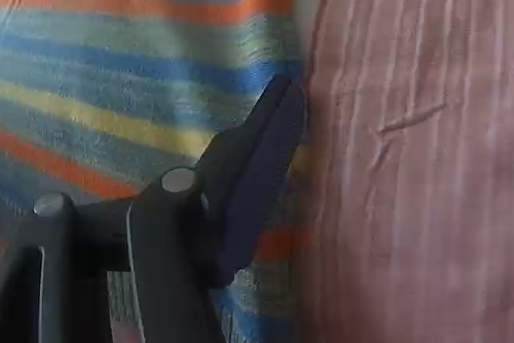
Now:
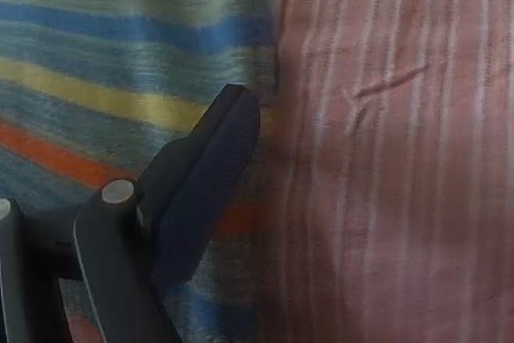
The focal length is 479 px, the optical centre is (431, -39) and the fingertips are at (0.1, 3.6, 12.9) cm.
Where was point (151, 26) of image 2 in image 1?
[191, 67]
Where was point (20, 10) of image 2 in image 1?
[63, 48]
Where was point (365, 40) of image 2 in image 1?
[388, 81]
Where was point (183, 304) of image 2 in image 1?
[230, 317]
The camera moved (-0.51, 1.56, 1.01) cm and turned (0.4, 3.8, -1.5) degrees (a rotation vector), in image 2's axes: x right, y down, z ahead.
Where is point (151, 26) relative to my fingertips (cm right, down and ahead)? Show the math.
Match in image 1: (191, 67)
Lens distortion: too large to triangulate
Depth by eye ≈ 14.2 cm
Right of the camera ≈ -9.5 cm
Down from the camera ≈ 2.2 cm
From the fingertips = (right, down, depth) - fingertips = (-9.5, 2.2, 14.2) - (0.1, 3.6, 12.9) = (-9.6, -1.4, 1.3) cm
Is that point where the fingertips would close? no
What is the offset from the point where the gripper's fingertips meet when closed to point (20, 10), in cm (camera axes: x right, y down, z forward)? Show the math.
Match in image 1: (63, 48)
Lens distortion: too large to triangulate
Depth by eye ≈ 15.0 cm
Right of the camera ≈ -17.8 cm
Down from the camera ≈ 2.1 cm
From the fingertips = (right, down, depth) - fingertips = (-17.8, 2.1, 15.0) - (0.1, 3.6, 12.9) = (-17.9, -1.5, 2.1) cm
Is that point where the fingertips would close? no
